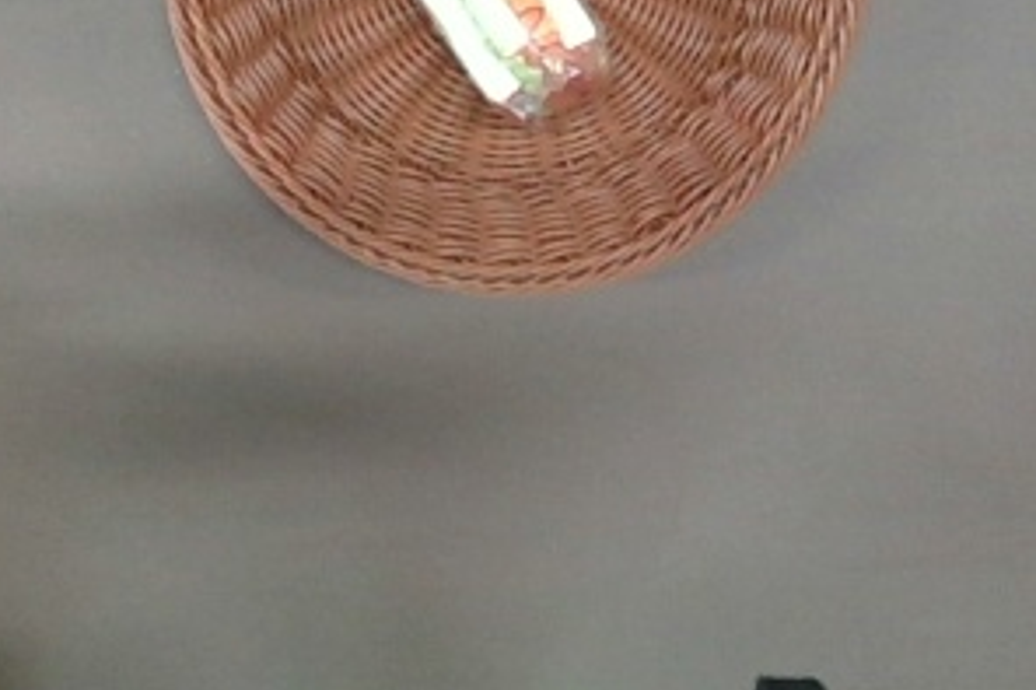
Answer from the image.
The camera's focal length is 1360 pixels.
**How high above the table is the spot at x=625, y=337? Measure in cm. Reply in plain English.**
Relative to the table, the height of the spot at x=625, y=337 is 0.0 centimeters.

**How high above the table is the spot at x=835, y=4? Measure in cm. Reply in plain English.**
Measured up from the table, the spot at x=835, y=4 is at 5.3 centimeters.

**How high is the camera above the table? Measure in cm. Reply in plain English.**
The camera is 62.6 centimeters above the table.

